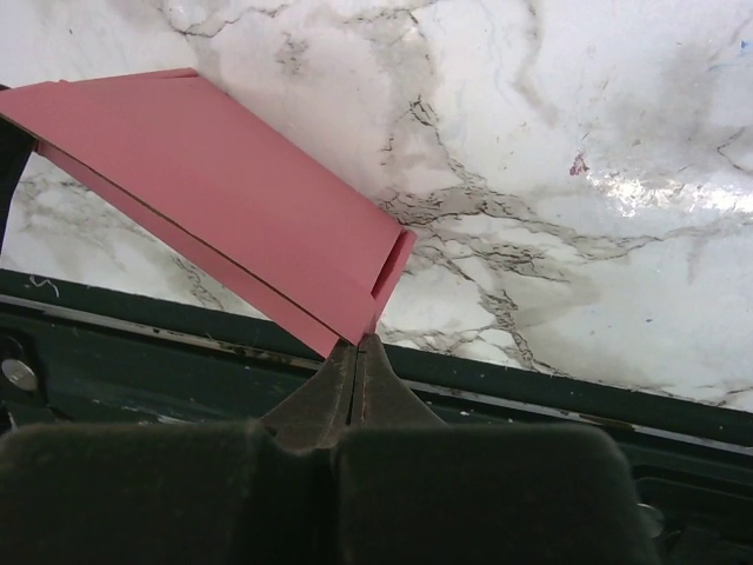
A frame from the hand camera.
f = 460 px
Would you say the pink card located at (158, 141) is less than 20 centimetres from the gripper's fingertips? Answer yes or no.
yes
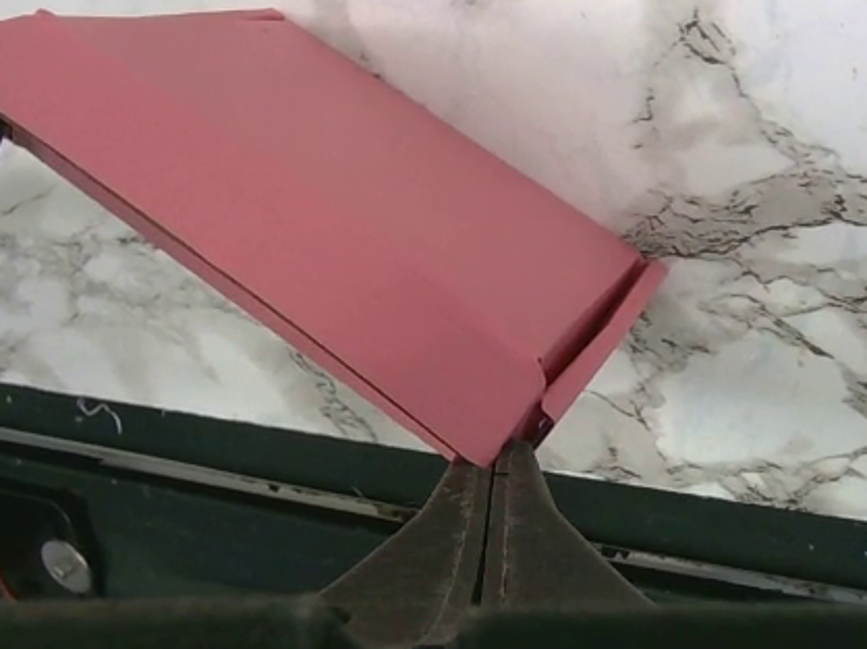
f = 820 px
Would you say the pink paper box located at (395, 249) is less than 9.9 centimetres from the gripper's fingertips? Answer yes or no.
yes
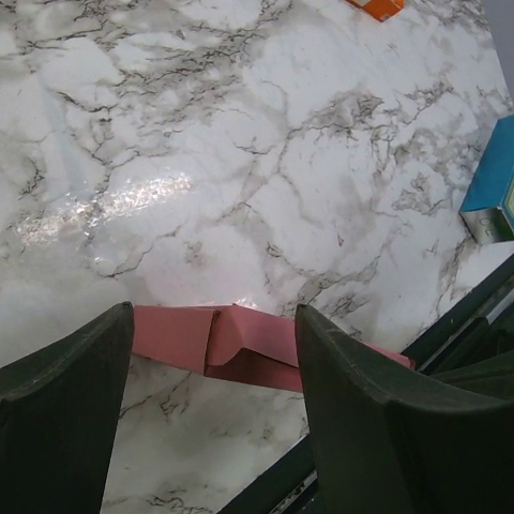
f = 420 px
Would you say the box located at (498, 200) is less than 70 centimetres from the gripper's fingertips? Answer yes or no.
yes
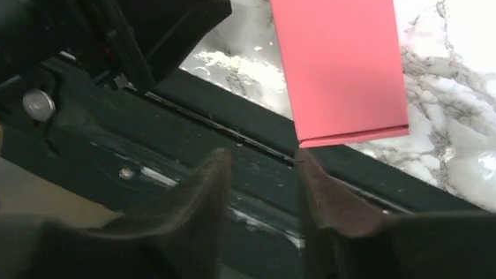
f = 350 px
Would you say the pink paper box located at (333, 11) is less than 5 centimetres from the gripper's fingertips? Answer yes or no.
no
